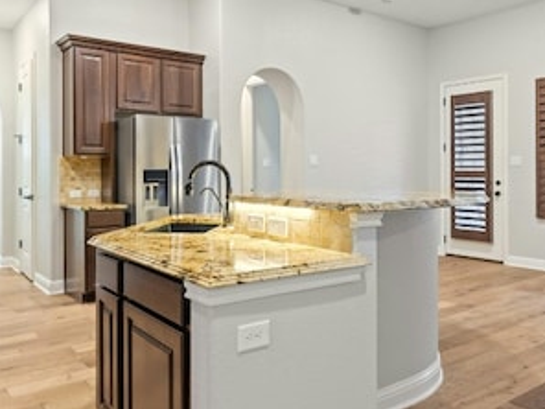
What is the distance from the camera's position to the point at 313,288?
1715mm

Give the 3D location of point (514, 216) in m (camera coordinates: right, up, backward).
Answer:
(2.87, -0.13, -6.46)

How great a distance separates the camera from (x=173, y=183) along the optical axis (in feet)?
15.2

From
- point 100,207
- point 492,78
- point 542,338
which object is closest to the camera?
point 542,338

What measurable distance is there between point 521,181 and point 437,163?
1.22 meters

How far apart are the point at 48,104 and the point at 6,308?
1916mm

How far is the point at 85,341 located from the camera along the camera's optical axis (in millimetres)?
3495

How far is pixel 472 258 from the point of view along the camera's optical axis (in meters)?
6.93

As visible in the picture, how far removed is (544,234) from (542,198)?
42cm

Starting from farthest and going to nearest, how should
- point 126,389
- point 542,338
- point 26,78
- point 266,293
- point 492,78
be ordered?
point 492,78 → point 26,78 → point 542,338 → point 126,389 → point 266,293

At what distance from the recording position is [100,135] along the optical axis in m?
4.71

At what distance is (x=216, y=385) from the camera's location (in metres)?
1.50

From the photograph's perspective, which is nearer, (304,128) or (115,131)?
(115,131)

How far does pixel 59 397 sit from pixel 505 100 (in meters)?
5.97

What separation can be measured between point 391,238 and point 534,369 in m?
1.46

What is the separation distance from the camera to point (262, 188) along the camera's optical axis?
8.23 metres

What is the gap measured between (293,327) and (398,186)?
5.77 meters

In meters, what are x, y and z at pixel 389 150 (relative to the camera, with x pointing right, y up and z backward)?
(1.52, 0.73, -6.96)

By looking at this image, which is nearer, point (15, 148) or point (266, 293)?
point (266, 293)

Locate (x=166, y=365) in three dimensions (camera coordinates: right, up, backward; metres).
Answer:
(-0.35, -0.52, -1.68)

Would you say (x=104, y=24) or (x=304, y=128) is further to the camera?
(x=304, y=128)

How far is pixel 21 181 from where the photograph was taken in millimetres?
5879

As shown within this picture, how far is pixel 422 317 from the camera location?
2712 millimetres
